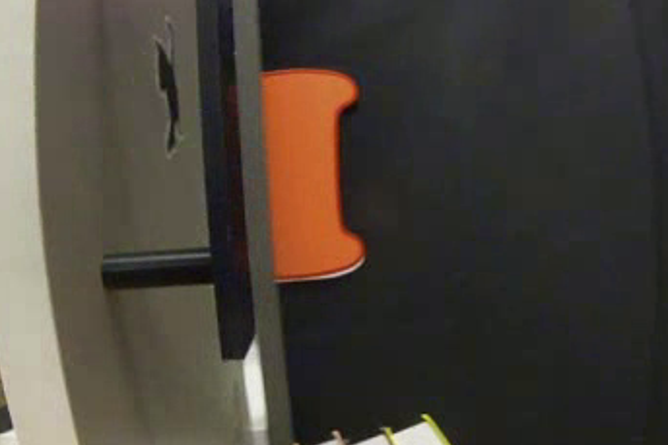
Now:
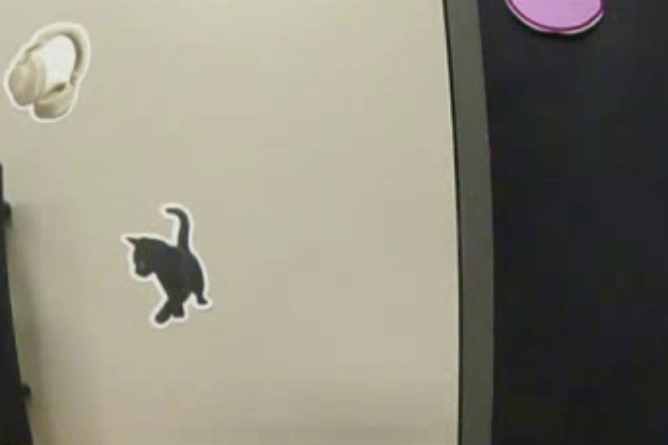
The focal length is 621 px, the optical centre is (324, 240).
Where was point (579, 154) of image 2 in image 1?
[443, 96]
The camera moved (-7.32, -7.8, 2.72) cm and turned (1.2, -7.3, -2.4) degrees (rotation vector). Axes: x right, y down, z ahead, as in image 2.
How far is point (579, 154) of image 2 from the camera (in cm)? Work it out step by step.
Same point in image 1: (443, 96)
Lens distortion: too large to triangulate
Depth: about 87.6 cm
